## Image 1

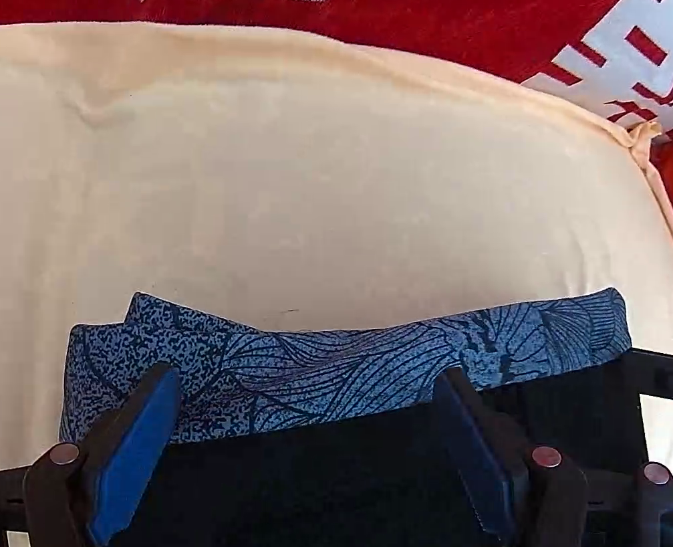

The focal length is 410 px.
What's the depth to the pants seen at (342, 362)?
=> 12.9 centimeters
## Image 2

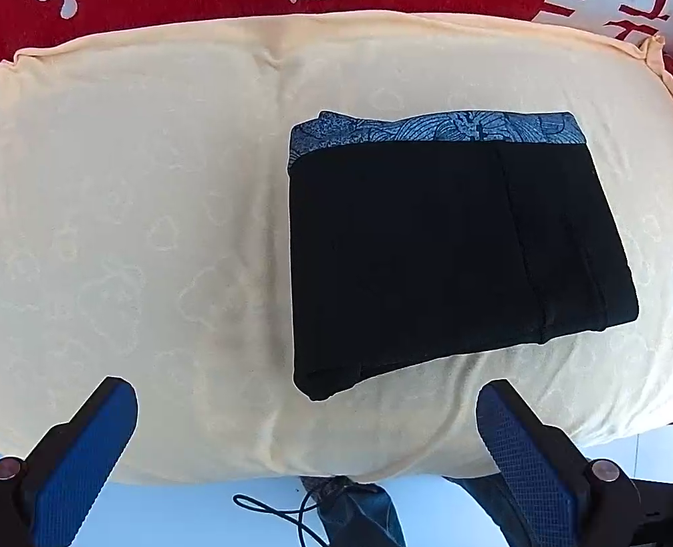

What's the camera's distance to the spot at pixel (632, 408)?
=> 35.4 centimeters
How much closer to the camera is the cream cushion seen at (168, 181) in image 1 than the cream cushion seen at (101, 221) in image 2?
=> 15.9 centimeters
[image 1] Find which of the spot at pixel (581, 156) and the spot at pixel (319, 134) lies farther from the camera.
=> The spot at pixel (581, 156)
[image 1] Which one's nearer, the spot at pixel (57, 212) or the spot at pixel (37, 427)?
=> The spot at pixel (37, 427)
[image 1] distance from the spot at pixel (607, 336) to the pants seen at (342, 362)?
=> 13.9 centimeters
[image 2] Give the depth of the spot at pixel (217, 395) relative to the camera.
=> 34.5 centimeters
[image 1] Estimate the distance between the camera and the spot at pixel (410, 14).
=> 22.8 centimeters
